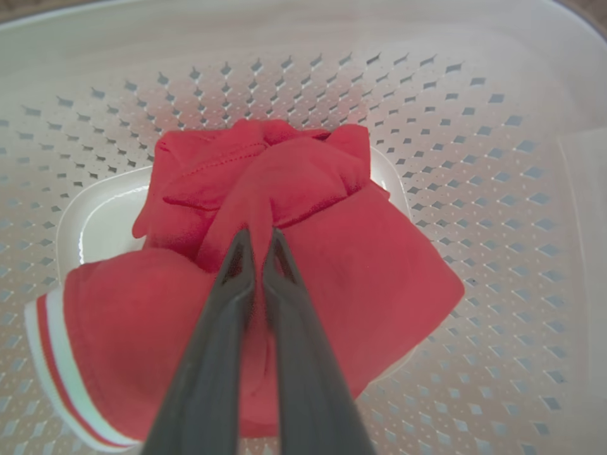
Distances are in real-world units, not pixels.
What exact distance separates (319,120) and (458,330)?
178mm

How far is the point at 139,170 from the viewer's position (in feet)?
0.676

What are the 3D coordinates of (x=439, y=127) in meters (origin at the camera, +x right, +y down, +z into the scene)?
(0.084, -0.062, 0.204)

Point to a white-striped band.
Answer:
[47, 354]

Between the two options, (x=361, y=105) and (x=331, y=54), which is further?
(x=361, y=105)

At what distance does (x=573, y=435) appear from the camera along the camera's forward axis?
16.0 cm

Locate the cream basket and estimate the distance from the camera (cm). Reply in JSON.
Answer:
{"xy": [496, 157], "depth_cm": 19.0}

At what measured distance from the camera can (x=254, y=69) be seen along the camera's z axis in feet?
0.482

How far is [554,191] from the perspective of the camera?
0.558ft

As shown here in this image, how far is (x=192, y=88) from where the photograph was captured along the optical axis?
14.7 cm

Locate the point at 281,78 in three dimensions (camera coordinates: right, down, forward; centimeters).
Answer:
(-1.2, -7.6, 15.7)

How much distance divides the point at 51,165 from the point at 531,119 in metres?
0.251

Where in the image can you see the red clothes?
(344, 252)

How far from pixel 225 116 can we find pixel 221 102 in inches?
0.52

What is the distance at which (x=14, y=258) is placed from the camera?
147 mm

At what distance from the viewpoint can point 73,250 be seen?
0.189m

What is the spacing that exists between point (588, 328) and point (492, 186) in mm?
86

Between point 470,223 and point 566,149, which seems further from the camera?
point 470,223

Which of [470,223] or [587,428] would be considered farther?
[470,223]

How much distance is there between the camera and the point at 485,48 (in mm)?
149
